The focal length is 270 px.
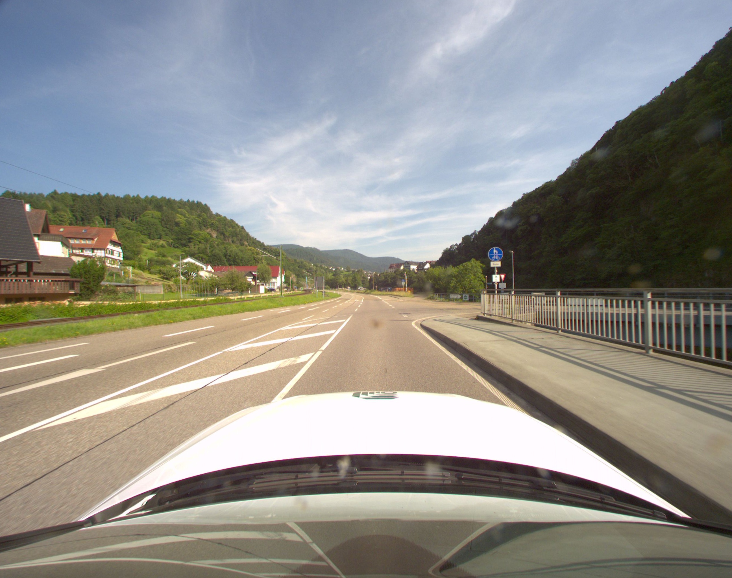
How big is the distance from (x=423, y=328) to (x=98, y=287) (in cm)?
4216

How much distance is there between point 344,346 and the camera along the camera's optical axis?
747 centimetres

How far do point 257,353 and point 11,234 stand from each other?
98.6 feet

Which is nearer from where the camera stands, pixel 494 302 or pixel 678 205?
pixel 494 302

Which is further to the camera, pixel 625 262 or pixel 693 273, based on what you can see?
pixel 625 262

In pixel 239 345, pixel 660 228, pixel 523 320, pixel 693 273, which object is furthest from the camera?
pixel 660 228

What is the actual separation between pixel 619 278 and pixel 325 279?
79612 mm

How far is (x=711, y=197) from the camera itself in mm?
65289

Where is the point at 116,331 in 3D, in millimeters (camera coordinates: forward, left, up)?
(10812, 10056, -1707)

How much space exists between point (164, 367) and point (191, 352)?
1301 mm

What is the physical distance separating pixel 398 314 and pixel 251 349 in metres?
10.7

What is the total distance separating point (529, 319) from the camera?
8865 mm

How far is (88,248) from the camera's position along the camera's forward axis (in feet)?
235

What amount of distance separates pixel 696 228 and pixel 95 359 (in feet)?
334

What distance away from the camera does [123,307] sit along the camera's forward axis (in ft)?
68.8

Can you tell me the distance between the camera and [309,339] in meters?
8.76

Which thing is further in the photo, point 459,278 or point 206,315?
point 459,278

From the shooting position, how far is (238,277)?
207ft

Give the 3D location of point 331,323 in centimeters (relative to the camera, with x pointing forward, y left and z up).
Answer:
(1282, 184, -168)

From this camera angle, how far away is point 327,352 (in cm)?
677

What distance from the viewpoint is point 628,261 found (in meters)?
70.6

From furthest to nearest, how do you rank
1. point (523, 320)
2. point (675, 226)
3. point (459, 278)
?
point (675, 226) > point (459, 278) > point (523, 320)

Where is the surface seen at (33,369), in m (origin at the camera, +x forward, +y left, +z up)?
(5.74, 7.08, -1.69)
